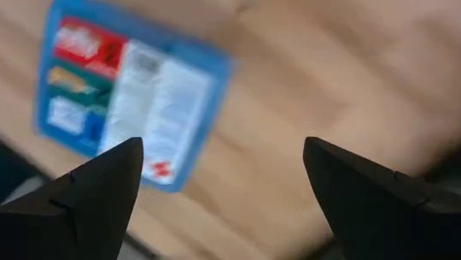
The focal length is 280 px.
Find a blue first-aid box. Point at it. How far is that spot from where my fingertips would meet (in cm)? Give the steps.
Where the fingertips would meet: pixel (232, 154), depth ≈ 10.9 cm
Blue first-aid box: pixel (134, 79), depth ≈ 22.0 cm
Ahead = object depth − fingertip depth = 22.0 − 10.9 = 11.1 cm
Right of the fingertips ≈ -6.7 cm
Down from the fingertips ≈ -4.1 cm
Total distance = √(ahead² + right² + down²) = √(11.1² + (-6.7)² + (-4.1)²) = 13.6 cm
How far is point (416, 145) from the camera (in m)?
0.237
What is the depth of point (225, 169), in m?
0.283
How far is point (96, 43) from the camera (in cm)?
21.7
